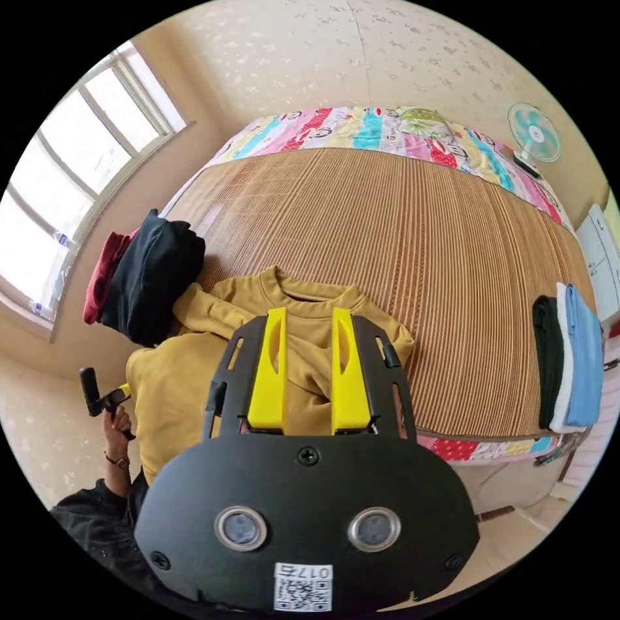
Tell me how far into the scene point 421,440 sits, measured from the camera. 25.3 cm.
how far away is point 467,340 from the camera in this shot 29.0 cm.
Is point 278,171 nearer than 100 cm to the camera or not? Yes.
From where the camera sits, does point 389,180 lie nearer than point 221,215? Yes.
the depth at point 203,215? 62.3 cm.
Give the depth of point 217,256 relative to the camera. 51.2 cm.
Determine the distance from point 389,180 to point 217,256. 60.4 cm.
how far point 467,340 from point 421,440 21.8 cm.
